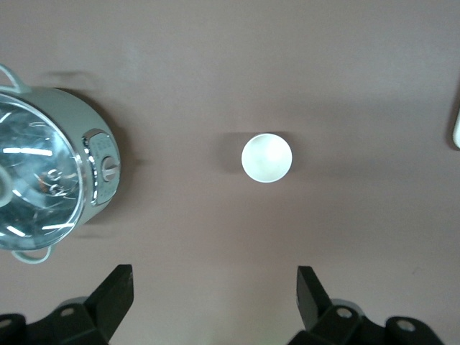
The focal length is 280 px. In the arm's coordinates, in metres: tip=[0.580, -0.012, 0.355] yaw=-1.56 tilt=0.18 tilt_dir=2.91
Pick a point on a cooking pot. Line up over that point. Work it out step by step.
Cooking pot: pixel (60, 156)
Where the gripper would land: (235, 158)
Error right in the picture ≈ -0.287 m
Error up in the picture ≈ 0.021 m
Picture right, in the arm's axes = (cos(yaw), sin(yaw)) = (cos(-1.56), sin(-1.56)) = (0.011, -1.000)
Picture up, in the arm's axes = (-sin(yaw), cos(yaw)) = (1.000, 0.011)
Move = error right × picture right + error up × picture up = -0.287 × (0.011, -1.000) + 0.021 × (1.000, 0.011) = (0.018, 0.287) m
Target = tip + move = (0.580, -0.012) + (0.018, 0.287) = (0.598, 0.275) m
Length of the move = √(0.018² + 0.287²) = 0.288 m
Already lined up (within 0.02 m)? 0.288 ≥ 0.02, so no
